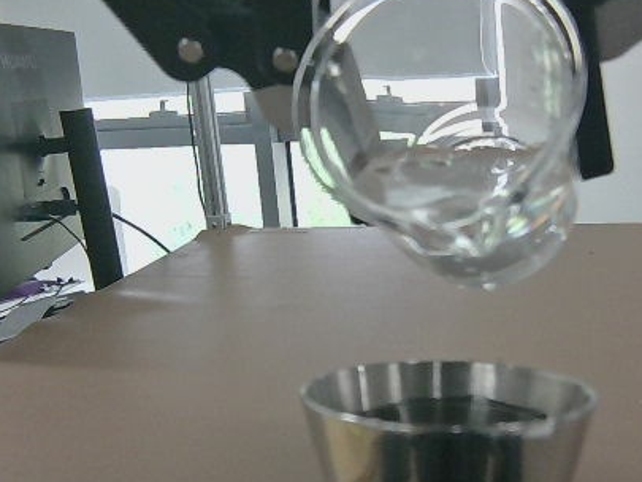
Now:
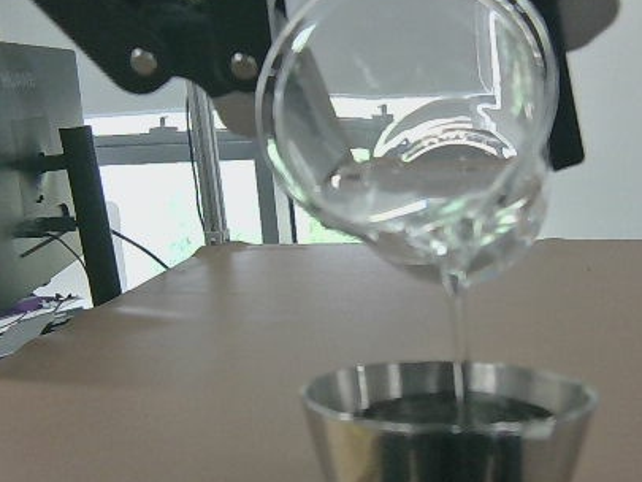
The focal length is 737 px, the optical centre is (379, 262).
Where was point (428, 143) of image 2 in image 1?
moved
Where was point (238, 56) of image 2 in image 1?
moved
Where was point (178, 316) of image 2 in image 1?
[179, 300]
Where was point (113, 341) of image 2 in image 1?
[115, 325]
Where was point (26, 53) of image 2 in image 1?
[25, 34]
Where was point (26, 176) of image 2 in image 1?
[27, 159]
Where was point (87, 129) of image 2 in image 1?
[88, 112]
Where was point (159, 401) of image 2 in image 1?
[161, 385]
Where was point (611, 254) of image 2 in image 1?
[613, 239]
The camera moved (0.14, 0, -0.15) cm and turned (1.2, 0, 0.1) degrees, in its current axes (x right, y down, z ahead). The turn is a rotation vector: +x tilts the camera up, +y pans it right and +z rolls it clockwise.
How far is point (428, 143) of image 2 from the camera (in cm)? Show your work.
In image 1: it moved, so can't triangulate
Depth by eye: about 13.9 cm
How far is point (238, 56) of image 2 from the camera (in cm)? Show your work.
In image 1: it moved, so can't triangulate
Depth by eye: about 14.6 cm
